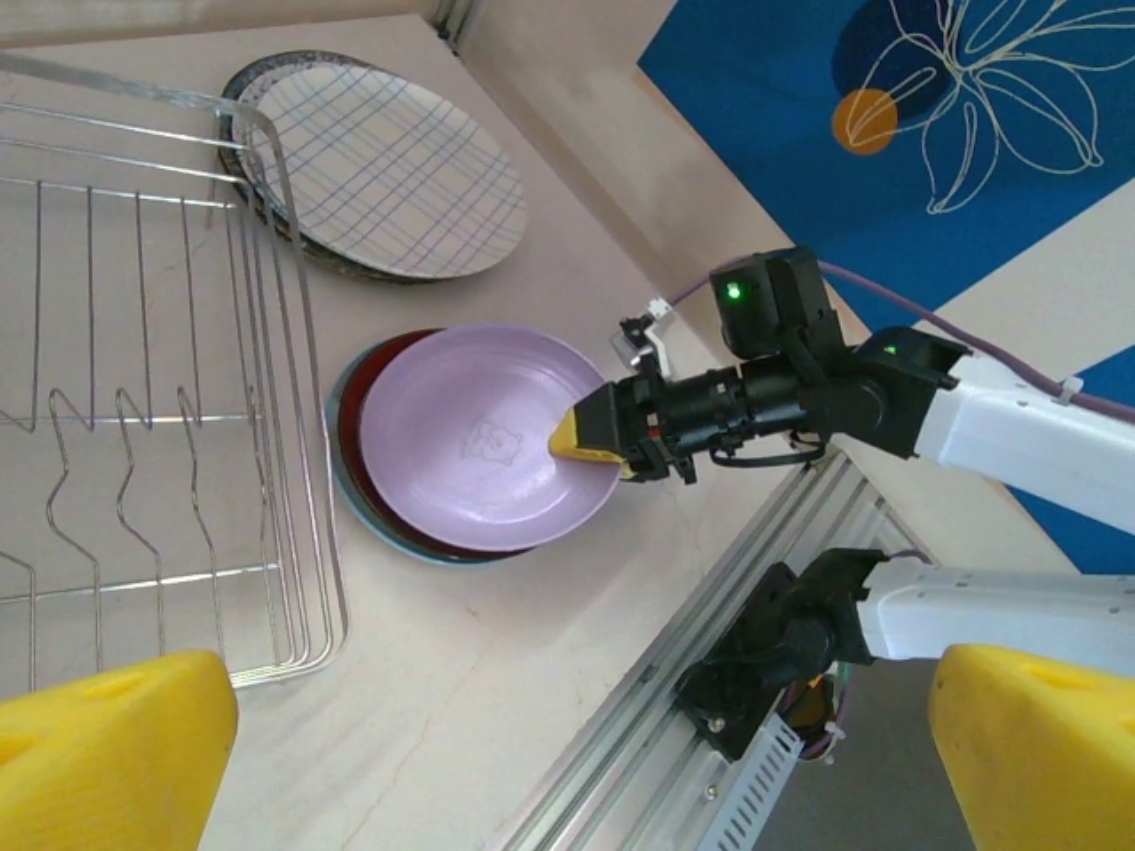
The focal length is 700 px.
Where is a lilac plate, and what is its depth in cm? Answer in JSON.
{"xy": [463, 415], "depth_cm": 55.1}
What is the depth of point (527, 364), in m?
0.58
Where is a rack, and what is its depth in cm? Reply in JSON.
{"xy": [167, 523], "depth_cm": 44.3}
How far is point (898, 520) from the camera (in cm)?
82.8
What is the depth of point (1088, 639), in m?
0.40
